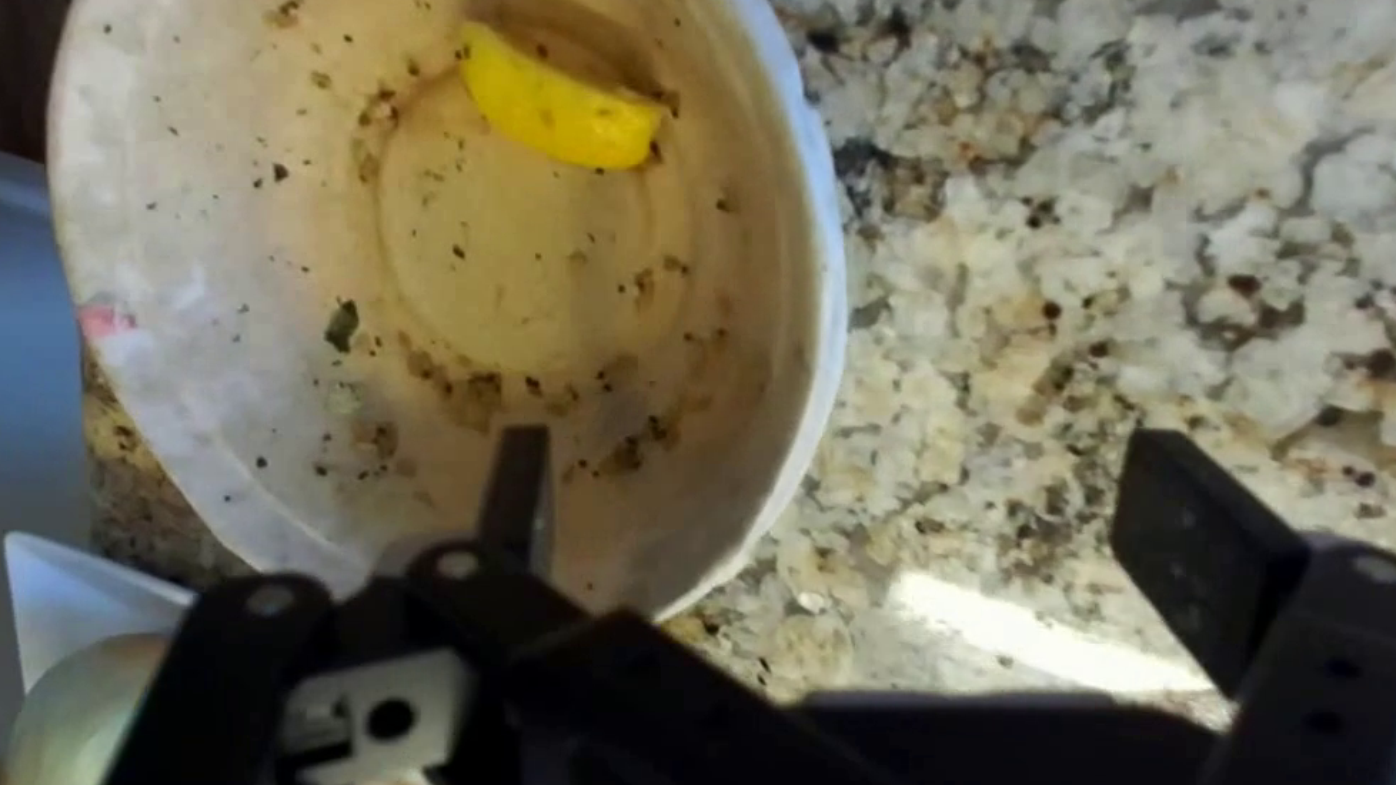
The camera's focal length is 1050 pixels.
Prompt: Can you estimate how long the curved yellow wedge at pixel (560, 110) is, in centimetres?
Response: 5.4

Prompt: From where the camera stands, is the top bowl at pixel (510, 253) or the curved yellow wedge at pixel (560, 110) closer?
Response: curved yellow wedge

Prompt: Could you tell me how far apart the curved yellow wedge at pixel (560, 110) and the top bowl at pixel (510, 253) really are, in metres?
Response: 0.052

